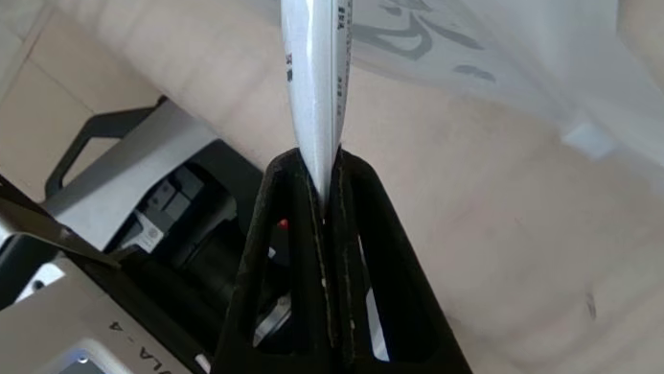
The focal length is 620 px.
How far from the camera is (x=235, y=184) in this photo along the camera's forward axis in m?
0.815

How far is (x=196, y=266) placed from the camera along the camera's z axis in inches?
34.75

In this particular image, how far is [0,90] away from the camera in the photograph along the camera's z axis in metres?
1.157

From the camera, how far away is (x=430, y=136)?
22.3cm

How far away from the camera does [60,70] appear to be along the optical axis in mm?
1117

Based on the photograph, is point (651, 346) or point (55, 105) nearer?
point (651, 346)

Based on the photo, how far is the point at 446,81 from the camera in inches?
8.62

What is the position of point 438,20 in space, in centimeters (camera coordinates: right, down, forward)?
(3.5, -5.5, 20.9)

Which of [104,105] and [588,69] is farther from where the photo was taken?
[104,105]

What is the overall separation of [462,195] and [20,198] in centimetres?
40.0

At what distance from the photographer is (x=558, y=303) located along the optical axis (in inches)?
8.77

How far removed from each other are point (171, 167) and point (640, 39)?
2.275 feet

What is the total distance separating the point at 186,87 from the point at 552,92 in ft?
0.439

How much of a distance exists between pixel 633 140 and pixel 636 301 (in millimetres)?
53

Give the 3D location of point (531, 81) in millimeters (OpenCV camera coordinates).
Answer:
(66, -35, 213)

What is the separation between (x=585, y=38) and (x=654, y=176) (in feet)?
0.164

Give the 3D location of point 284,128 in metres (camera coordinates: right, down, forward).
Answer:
(-0.019, -0.022, 0.235)

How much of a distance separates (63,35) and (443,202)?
1.080 meters

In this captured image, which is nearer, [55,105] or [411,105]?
[411,105]

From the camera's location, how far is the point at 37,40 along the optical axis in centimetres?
112.1

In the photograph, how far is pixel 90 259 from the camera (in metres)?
0.490
